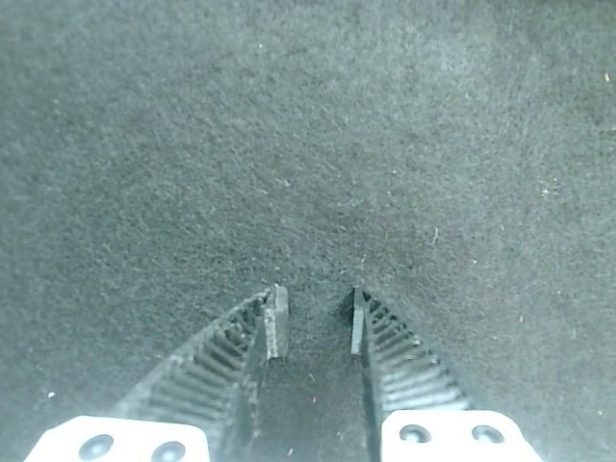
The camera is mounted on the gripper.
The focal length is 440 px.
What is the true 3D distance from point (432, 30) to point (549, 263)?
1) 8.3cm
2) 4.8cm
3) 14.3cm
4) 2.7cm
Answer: 1
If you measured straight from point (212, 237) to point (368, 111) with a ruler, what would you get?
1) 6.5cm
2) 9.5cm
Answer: 1
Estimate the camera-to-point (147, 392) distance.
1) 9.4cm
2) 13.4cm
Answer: 1
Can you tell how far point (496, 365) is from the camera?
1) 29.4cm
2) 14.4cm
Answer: 2
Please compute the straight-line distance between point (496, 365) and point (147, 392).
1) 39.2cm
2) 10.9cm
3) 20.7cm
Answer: 2
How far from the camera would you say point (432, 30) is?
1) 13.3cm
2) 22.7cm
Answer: 1
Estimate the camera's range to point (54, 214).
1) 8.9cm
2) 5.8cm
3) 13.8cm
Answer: 3
